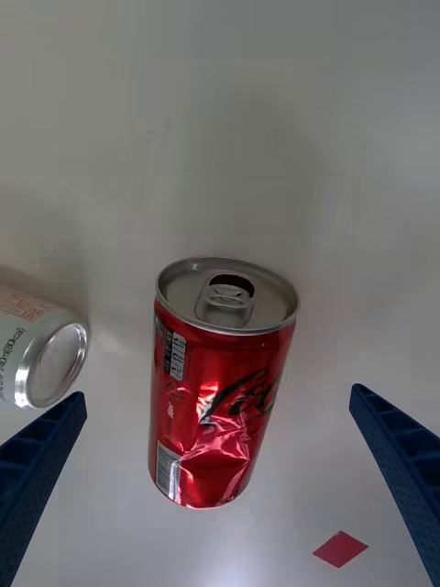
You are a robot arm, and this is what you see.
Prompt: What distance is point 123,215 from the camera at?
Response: 16.3 centimeters

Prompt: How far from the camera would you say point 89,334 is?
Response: 20.2 centimeters

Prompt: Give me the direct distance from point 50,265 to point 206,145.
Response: 10.7 centimeters

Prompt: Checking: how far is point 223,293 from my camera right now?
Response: 13.3 centimeters

